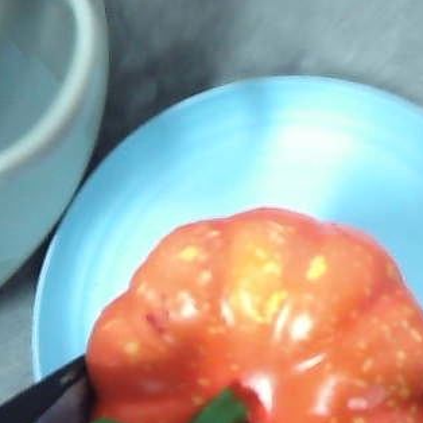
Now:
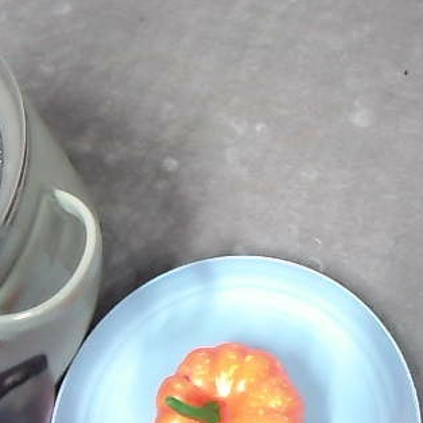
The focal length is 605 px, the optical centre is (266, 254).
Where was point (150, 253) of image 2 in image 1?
[179, 59]
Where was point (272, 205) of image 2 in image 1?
out of view
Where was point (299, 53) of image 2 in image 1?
out of view
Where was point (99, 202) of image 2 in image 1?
out of view
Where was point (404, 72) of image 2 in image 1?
out of view
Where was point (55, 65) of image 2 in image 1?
out of view
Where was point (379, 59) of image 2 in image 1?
out of view
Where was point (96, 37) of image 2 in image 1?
out of view
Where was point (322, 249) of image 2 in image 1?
out of view
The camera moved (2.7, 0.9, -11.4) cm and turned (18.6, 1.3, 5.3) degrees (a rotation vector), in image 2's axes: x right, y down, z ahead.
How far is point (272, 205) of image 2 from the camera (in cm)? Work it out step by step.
In image 1: out of view, so can't triangulate
Depth by eye: about 42.2 cm
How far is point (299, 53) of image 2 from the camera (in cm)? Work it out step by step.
In image 1: out of view, so can't triangulate
Depth by eye: about 48.7 cm
